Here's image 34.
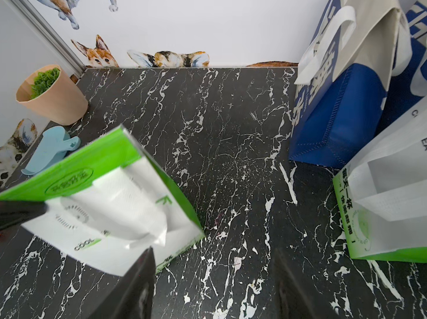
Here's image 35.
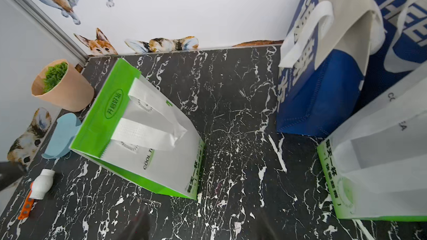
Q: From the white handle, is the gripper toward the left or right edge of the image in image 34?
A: left
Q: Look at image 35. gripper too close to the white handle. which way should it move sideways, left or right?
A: right
